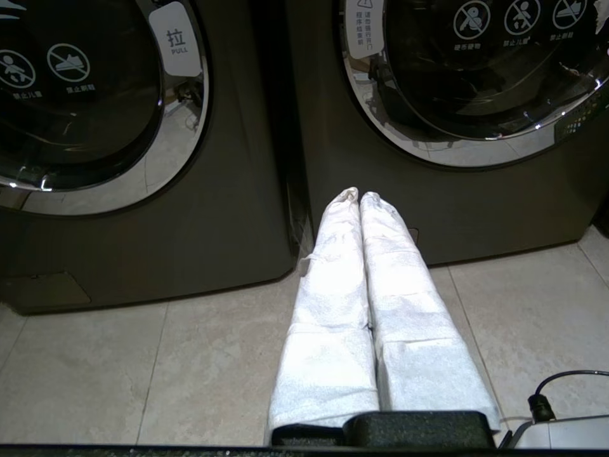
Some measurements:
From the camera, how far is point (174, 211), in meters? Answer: About 0.771 meters from the camera.
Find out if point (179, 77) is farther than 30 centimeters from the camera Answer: yes
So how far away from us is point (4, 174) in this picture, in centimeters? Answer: Looks like 68.2 centimeters.
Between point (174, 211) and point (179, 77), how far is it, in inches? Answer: They're about 10.2 inches apart.
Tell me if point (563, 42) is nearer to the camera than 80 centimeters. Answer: yes
